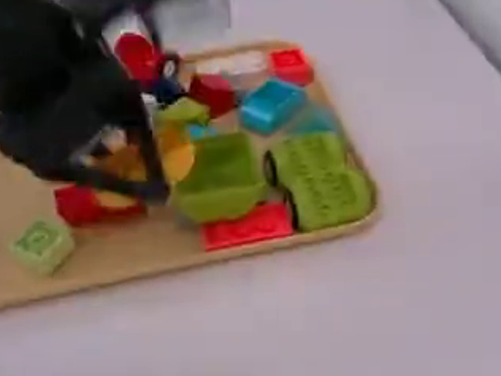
[request] Does the green box-shaped block at <43, 246> have to shift right or left so it's in the horizontal middle of the photo?
[A] left
[B] right
[reply] [B] right
[request] Is the green box-shaped block at <43, 246> narrow enough to fit between fingers that open to 0.9 in?
[A] No
[B] Yes
[reply] [A] No
